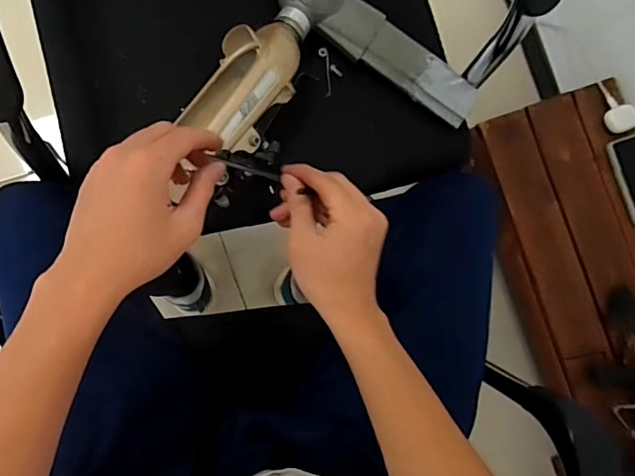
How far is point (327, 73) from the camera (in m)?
0.581
